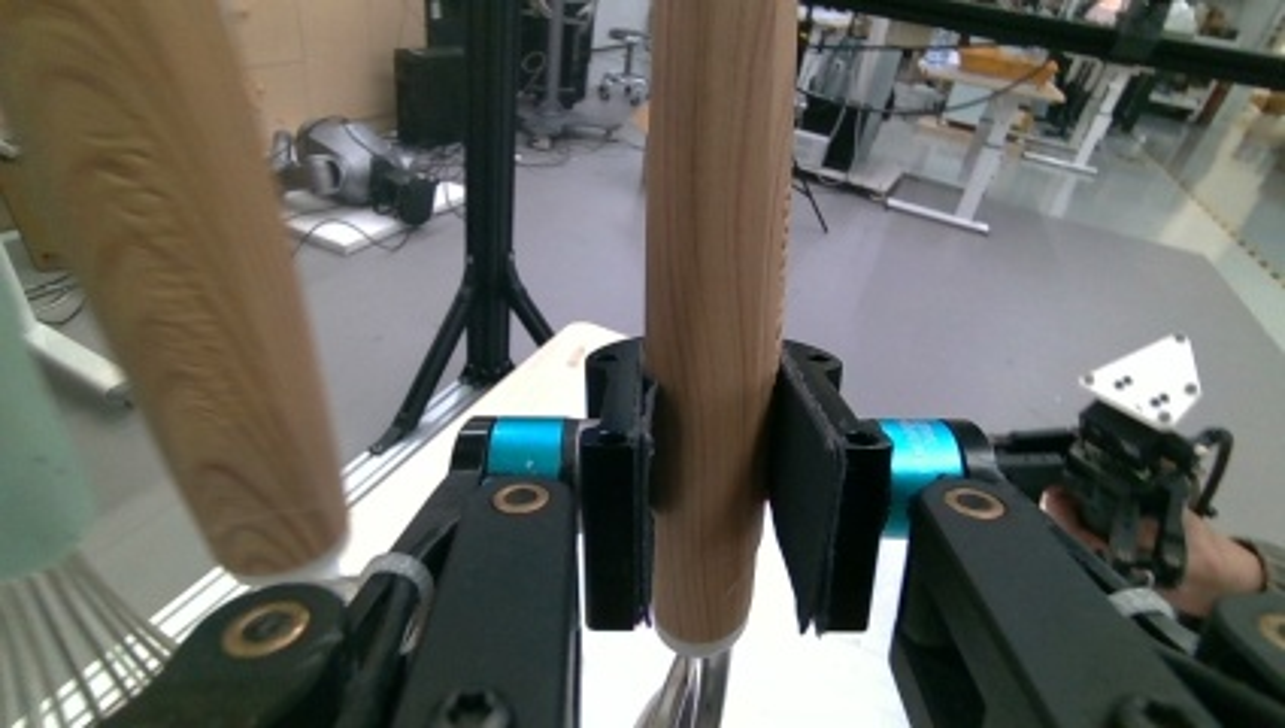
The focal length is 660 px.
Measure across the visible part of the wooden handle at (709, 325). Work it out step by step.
Actual span ≈ 1.9 cm
Edge pixels: (646, 323), (779, 329)
Span in pixels = √((779 − 646)² + (329 − 323)²) = 133 px
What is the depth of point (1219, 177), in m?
4.77
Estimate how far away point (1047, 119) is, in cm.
451.1
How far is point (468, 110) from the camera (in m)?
1.29
